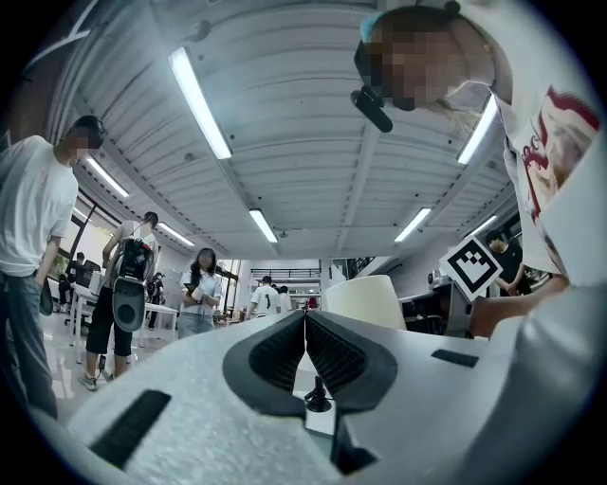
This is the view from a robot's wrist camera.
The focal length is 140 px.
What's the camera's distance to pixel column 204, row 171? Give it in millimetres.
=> 1974mm.
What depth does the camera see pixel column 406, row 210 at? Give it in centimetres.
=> 283.1cm.
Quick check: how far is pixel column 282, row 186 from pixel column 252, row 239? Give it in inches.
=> 90.9in.
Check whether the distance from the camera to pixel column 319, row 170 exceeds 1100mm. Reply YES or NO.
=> YES.
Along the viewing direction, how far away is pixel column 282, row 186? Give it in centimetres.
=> 237.1cm.
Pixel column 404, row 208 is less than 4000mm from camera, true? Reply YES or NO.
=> YES.
